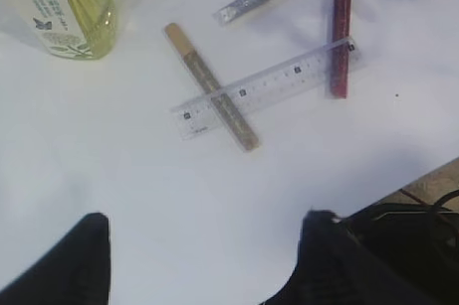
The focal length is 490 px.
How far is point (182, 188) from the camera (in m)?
0.398
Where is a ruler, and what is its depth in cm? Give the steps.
Pixel: (305, 73)
Edge pixels: (261, 72), (274, 103)
Size in the image = sqrt((274 - 261)^2 + (103 - 72)^2) = 34 px
Physical size: about 2.9 cm
Distance from the camera = focal length * physical size / size in the image = 490 * 2.9 / 34 = 41.8 cm
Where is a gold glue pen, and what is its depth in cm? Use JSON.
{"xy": [227, 110], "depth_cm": 40.8}
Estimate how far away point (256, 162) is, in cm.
40.2
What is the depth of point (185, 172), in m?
0.401
